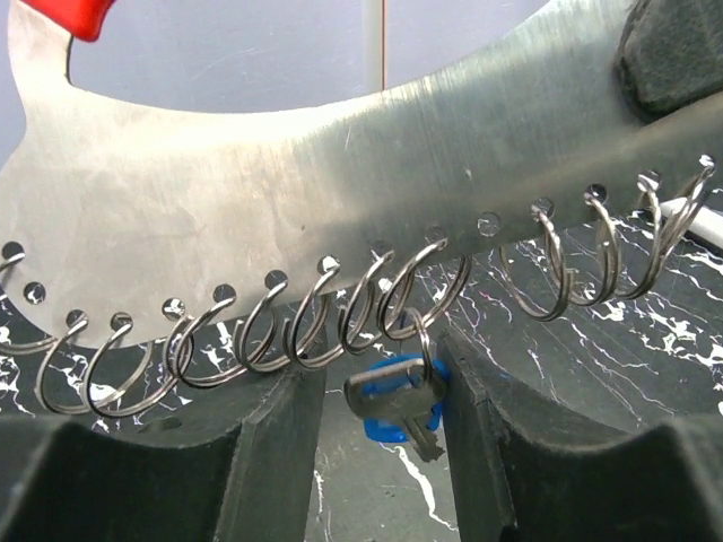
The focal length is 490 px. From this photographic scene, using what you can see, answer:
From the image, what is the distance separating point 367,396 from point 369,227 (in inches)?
1.95

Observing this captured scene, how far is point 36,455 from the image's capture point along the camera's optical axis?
3.3 cm

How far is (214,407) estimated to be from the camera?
3.38 inches

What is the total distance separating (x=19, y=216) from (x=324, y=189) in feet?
0.183

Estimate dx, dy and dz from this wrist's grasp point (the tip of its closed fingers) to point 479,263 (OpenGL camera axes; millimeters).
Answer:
(106, 26, -309)

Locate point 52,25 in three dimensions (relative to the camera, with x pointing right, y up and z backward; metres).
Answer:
(-0.055, 0.044, -0.090)

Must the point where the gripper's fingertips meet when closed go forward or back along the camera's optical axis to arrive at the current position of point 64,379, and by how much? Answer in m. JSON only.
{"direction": "forward", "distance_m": 0.237}

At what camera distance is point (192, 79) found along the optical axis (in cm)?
53.2

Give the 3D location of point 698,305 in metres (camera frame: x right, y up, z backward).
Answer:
(0.297, -0.030, -0.410)

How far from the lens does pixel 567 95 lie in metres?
0.083

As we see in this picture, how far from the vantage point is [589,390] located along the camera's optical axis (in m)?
0.358

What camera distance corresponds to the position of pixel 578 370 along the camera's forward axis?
1.216 feet

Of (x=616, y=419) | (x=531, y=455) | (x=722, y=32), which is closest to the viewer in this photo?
(x=531, y=455)

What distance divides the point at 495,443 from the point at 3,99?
0.555 meters

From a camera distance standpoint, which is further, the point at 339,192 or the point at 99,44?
the point at 99,44

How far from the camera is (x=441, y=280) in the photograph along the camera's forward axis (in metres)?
0.445

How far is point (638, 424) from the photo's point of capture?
0.338m

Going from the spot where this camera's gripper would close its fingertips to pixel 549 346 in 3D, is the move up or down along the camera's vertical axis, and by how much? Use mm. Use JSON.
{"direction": "down", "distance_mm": 42}

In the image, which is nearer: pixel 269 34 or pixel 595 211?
pixel 595 211

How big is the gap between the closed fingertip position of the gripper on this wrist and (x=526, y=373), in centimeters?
26.1

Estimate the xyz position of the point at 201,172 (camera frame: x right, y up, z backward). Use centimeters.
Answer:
(-2.8, 1.8, -8.9)

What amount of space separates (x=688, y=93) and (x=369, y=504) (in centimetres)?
29.7

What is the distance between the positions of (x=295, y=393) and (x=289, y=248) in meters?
0.028

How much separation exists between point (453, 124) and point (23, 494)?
76 millimetres

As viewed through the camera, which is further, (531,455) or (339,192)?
(339,192)

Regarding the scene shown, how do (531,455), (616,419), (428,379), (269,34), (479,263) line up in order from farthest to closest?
(269,34) → (479,263) → (616,419) → (428,379) → (531,455)

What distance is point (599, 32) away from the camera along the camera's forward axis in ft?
0.270
